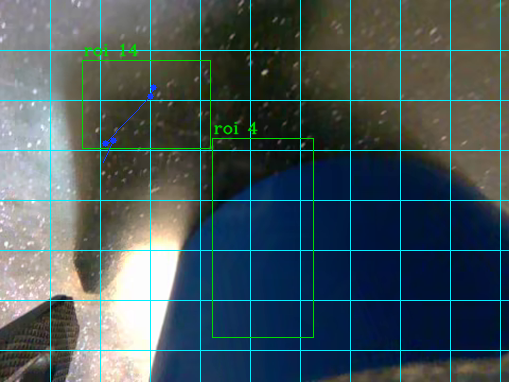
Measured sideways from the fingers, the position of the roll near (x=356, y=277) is 2.1 cm to the right.
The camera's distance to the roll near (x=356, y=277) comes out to 5.0 cm.
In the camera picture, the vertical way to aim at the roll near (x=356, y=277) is up.
